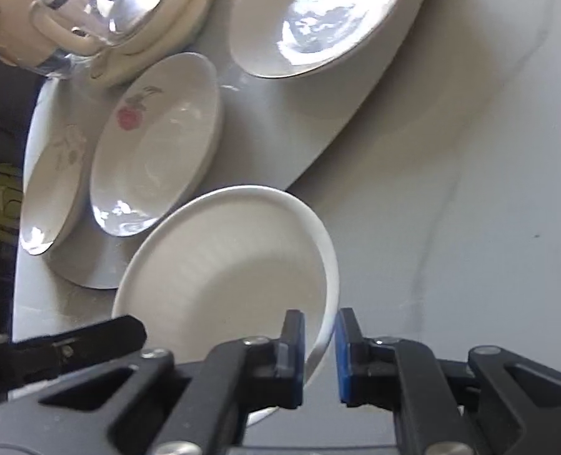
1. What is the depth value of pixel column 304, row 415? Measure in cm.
34.1 centimeters.
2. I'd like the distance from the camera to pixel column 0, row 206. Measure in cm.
165.1 centimeters.
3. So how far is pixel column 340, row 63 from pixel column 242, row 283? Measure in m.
0.261 meters.
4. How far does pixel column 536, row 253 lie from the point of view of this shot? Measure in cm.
27.2 centimeters.
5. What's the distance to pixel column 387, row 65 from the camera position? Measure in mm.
353 millimeters.
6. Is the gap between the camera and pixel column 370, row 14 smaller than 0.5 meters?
Yes.
